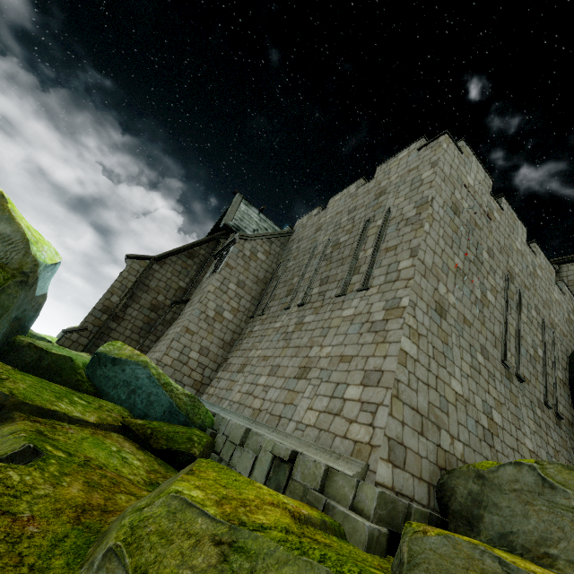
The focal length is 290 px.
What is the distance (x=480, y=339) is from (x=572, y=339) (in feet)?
30.1

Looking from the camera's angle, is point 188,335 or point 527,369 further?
point 188,335

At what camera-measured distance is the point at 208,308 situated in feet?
45.4

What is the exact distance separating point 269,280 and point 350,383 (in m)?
10.4

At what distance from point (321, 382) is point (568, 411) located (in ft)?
37.9

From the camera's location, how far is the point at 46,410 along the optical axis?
4.93m

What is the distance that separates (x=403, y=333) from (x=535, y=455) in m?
6.38

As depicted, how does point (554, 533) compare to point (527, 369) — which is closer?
point (554, 533)

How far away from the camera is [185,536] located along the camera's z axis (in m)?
2.49

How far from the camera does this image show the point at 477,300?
898 cm

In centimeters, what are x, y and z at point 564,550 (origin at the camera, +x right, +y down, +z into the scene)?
(279, 264, 288)

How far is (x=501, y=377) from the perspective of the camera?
8.64m

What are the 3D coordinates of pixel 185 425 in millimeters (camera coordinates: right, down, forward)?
(-2771, 3772, 7812)

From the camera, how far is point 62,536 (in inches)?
98.6

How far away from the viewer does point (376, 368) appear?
234 inches

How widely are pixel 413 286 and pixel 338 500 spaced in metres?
4.90

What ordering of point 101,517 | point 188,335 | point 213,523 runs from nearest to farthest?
1. point 213,523
2. point 101,517
3. point 188,335

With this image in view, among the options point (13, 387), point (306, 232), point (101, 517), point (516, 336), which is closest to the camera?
point (101, 517)

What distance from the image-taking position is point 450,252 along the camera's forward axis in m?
8.64

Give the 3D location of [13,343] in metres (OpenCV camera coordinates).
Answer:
(-6.83, 1.42, 7.18)

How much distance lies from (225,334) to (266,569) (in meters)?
12.0

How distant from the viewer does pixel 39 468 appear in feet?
10.4

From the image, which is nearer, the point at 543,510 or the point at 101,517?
the point at 101,517
